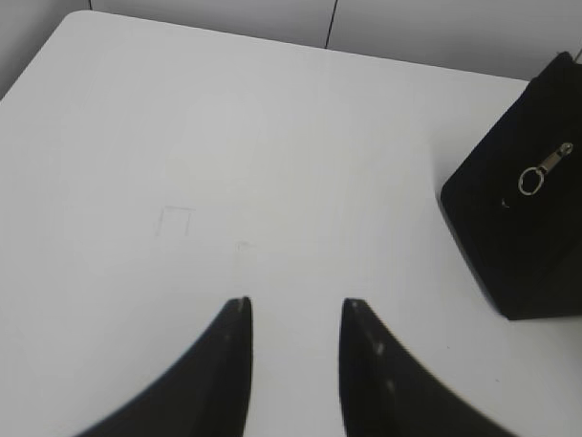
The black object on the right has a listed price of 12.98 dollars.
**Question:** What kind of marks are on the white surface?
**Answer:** A few faint thin lines

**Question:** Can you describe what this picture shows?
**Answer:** A mostly bare white surface with a black object bearing a metallic ring at the right, and two dark gripper fingers reaching in from the bottom.

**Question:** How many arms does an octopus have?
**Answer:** An octopus has eight arms.

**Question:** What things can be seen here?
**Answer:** White surface, black object with metallic ring, two gripper fingers

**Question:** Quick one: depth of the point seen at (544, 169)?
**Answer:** Roughly 14.1 in from the viewpoint.

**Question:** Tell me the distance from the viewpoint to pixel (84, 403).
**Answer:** Estimated at 11.7 in.

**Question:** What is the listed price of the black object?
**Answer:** 12.98 dollars

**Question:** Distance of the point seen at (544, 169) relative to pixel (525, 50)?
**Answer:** The distance is about 16.5 in.

